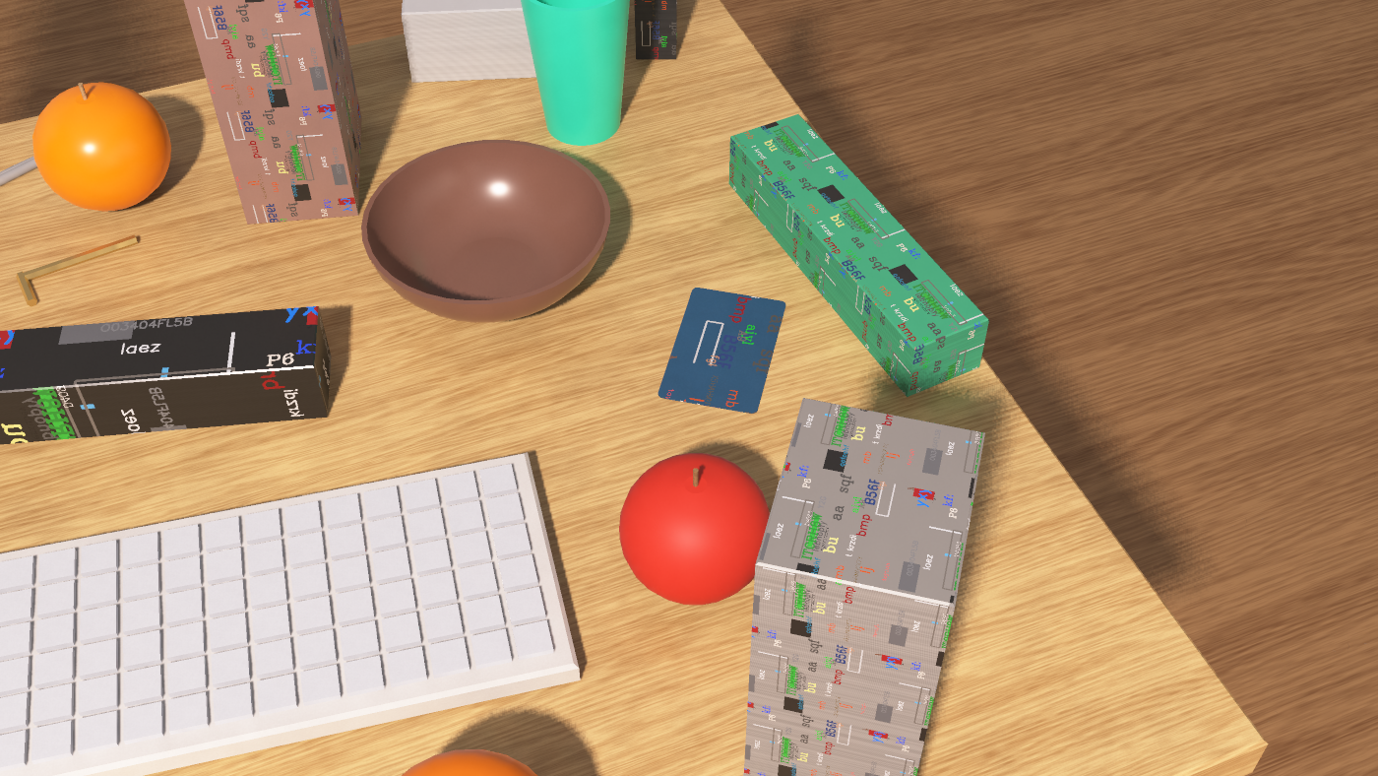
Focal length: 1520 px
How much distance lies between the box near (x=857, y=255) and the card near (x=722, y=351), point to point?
approx 3.5 inches

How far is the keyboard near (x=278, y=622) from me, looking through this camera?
27.3 inches or so.

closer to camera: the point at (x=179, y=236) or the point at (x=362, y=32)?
Going with the point at (x=179, y=236).

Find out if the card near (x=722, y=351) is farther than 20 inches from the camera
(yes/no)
Yes.

